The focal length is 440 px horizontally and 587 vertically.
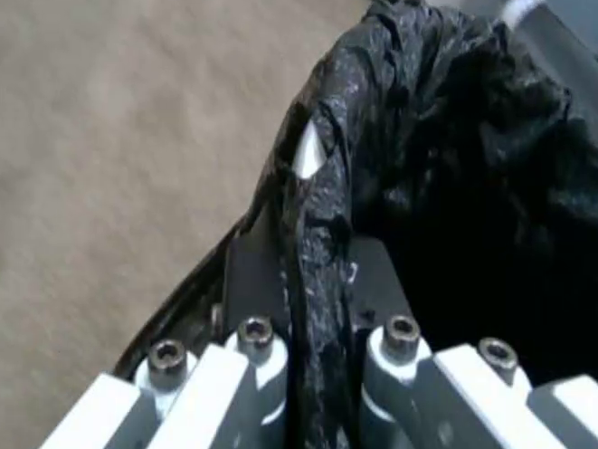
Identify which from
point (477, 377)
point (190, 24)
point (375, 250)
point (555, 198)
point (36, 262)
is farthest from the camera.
point (190, 24)

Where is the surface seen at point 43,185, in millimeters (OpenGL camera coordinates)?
(-281, 33, -461)

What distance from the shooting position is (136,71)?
65.2 centimetres

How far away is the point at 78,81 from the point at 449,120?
1.764ft

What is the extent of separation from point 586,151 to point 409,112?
0.292 ft

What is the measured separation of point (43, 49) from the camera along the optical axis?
1.863ft

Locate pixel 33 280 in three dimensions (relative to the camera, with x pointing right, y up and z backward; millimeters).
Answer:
(-257, -41, -404)

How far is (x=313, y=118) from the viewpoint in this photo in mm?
123

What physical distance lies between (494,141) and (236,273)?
14.0 centimetres

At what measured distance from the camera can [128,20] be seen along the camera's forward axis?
70.8cm

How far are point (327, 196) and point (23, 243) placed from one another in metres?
0.416

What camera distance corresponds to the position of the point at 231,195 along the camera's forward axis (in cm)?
62.7

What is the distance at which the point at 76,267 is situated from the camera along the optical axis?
0.435 metres

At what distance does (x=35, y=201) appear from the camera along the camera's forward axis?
447 millimetres

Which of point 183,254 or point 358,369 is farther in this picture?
point 183,254

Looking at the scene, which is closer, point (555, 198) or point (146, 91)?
point (555, 198)

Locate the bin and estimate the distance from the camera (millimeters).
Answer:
(513, 177), 204 millimeters

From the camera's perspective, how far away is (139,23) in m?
0.721
